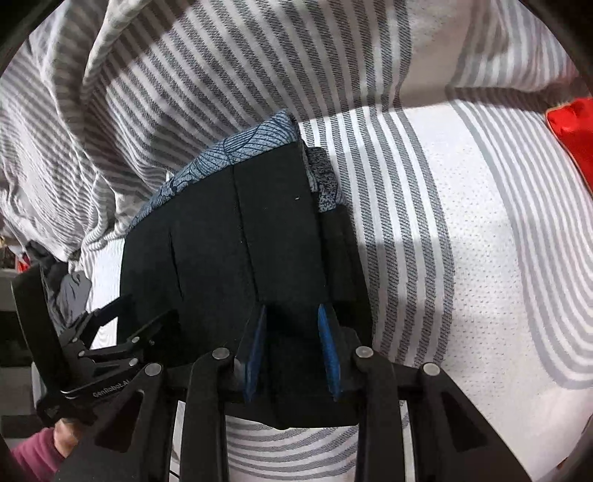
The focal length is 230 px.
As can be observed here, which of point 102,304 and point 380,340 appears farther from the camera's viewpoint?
point 102,304

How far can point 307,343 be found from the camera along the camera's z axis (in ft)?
0.397

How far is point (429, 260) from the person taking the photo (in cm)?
14.1

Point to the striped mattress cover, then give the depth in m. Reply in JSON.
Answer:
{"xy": [463, 223], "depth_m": 0.133}

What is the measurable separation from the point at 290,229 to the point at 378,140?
124 mm

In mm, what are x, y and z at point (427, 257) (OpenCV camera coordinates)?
(96, 5, 143)

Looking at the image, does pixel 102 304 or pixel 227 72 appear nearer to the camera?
pixel 227 72

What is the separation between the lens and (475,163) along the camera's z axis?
13.3 cm

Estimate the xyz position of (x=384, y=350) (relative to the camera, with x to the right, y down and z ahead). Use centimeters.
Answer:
(6.5, 7.1, 14.2)

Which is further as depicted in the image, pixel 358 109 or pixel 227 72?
pixel 358 109

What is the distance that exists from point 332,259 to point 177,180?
0.472 ft

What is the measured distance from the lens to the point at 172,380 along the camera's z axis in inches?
2.65

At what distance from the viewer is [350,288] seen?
12.4 centimetres

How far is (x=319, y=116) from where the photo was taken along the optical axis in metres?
0.197

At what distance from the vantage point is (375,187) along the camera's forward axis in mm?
170

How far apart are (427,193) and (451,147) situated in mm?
55

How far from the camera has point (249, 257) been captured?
5.40 inches

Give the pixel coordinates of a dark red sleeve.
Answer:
(33,452)

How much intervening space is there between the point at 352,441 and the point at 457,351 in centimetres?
10.8
